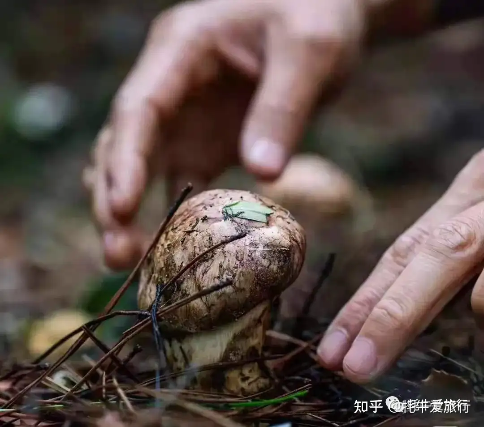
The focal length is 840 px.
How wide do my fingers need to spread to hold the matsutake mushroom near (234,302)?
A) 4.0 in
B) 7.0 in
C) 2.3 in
C) 2.3 in
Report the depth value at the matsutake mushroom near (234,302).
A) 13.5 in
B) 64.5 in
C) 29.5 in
A) 13.5 in
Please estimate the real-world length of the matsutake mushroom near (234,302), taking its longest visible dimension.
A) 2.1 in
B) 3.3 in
B) 3.3 in
